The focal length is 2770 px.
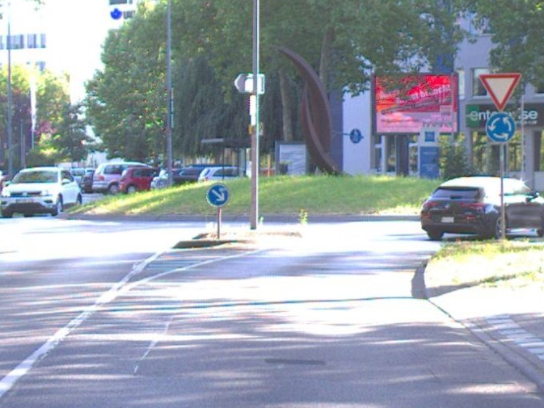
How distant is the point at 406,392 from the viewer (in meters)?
19.1

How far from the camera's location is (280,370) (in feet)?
68.6

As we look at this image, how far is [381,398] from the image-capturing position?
18.6 metres

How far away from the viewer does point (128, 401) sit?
17943 mm

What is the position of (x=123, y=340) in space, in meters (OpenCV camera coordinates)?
(-1.28, 1.17, 23.81)

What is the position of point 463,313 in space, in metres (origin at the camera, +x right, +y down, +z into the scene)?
(1.99, 1.14, 28.73)

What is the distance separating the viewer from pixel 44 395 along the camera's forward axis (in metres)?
18.2

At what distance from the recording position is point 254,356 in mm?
21981

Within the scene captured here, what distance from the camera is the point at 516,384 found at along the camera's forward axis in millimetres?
19979

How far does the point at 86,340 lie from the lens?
23.7 meters

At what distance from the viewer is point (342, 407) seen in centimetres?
1790
